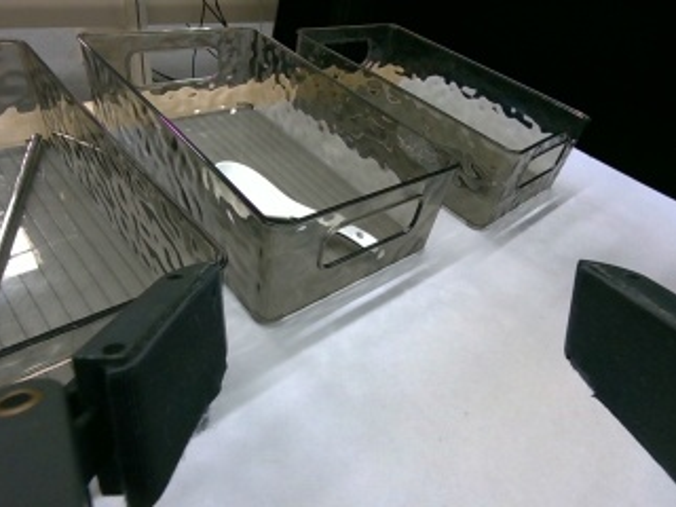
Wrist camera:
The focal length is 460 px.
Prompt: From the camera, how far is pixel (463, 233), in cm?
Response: It's about 37.7 centimeters away.

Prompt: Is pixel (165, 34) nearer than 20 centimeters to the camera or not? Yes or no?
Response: no

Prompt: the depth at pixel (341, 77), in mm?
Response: Roughly 435 millimeters from the viewpoint.

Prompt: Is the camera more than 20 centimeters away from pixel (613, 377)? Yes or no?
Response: no

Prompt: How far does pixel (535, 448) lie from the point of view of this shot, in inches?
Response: Roughly 9.4 inches.

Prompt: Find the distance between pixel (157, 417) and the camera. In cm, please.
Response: I'd say 7.4 centimeters.

